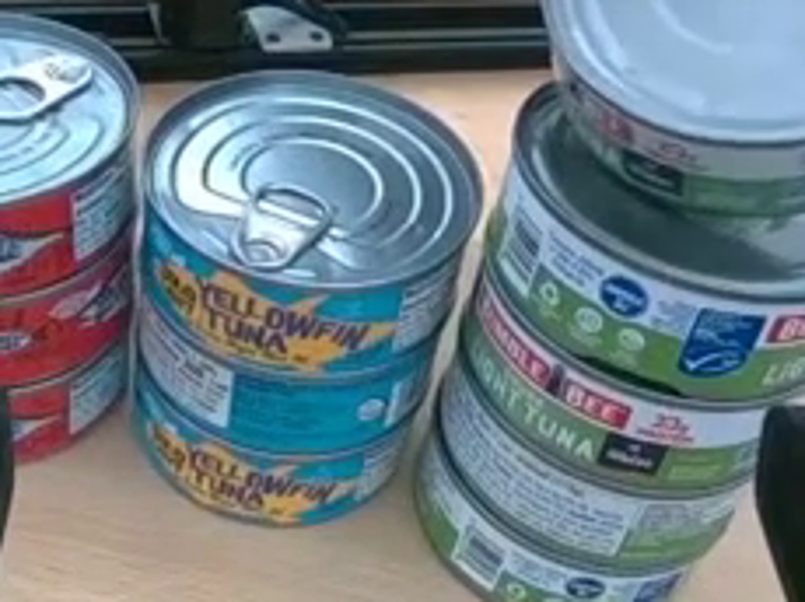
Can I get the width of the blue-labelled salmon tin at <313, 183>? Tell me briefly.
Answer: Close to 3.1 inches.
